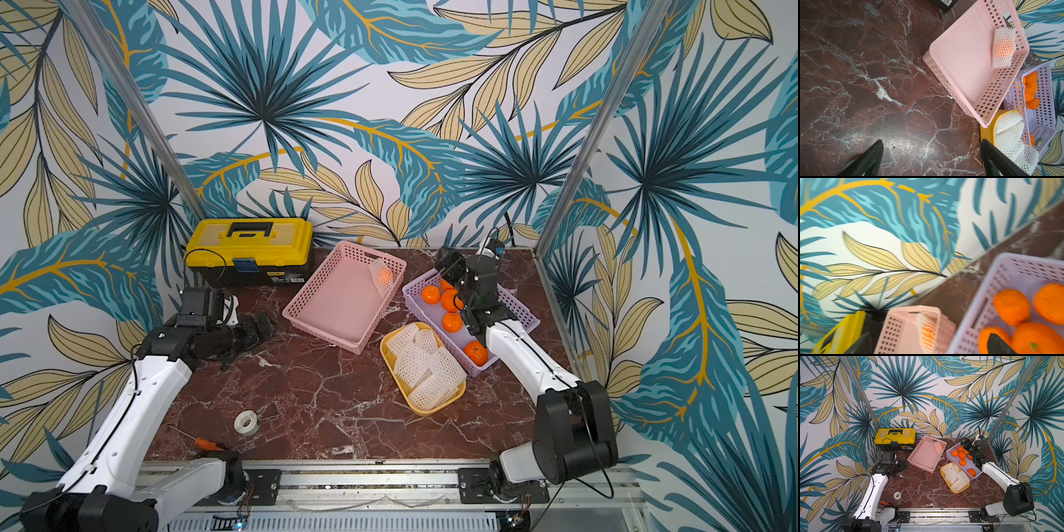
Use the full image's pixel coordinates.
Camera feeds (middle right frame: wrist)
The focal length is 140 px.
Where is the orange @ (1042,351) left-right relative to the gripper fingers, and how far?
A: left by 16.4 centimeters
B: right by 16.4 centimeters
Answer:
B
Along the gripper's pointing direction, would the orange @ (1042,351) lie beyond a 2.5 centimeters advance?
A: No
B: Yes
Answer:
B
